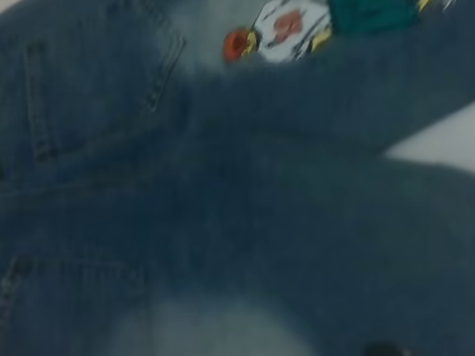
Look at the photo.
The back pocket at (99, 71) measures 136 mm across.
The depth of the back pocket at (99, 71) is 594 mm.
